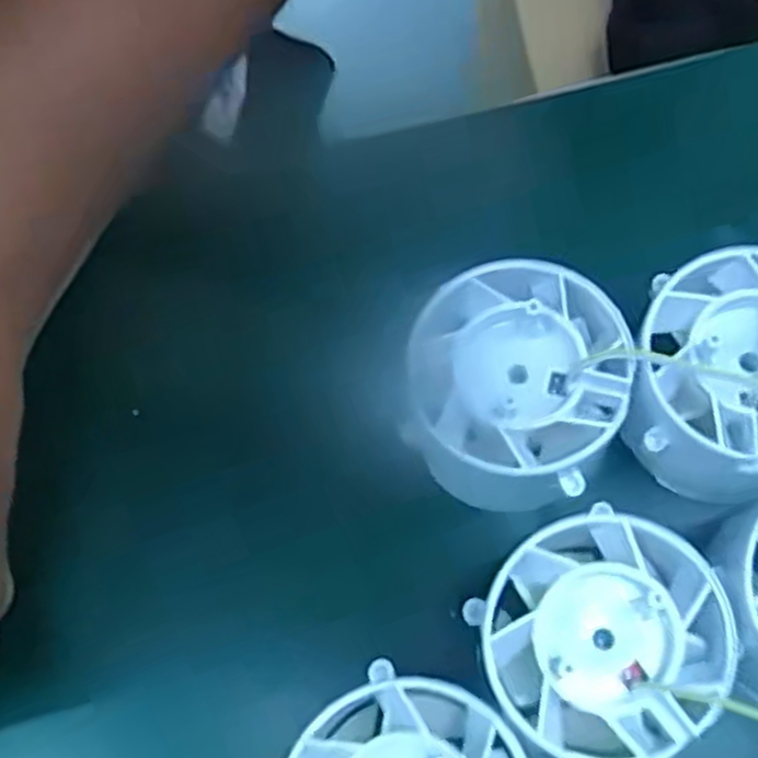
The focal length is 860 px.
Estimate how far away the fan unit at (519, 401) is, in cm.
19.6
